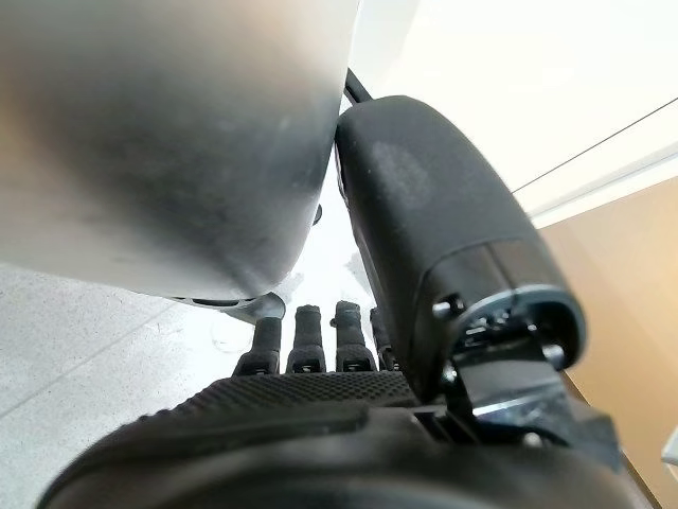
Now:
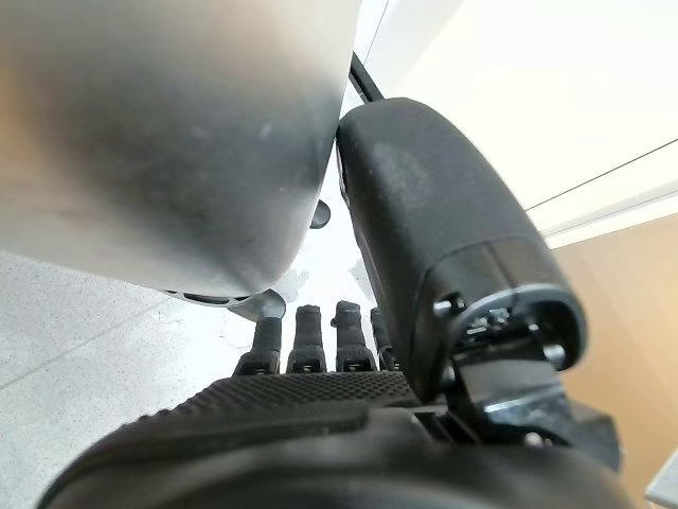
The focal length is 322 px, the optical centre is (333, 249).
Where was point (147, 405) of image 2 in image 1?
hidden
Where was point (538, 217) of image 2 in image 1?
[531, 196]
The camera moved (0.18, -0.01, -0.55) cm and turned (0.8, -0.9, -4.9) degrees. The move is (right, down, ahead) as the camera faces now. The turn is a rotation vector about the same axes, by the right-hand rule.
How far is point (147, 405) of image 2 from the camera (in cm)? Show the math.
Same point in image 1: hidden, so can't triangulate
Estimated depth ≈ 61.9 cm
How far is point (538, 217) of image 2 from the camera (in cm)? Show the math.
Same point in image 1: (531, 196)
Lens distortion: small
Without the rotation = (531, 196) rotated by (-0.8, 0.9, 4.9) degrees = (541, 218)
Shift in x = 541 - 538 = 3 px, too small to triangulate
Estimated depth ≈ 58.2 cm
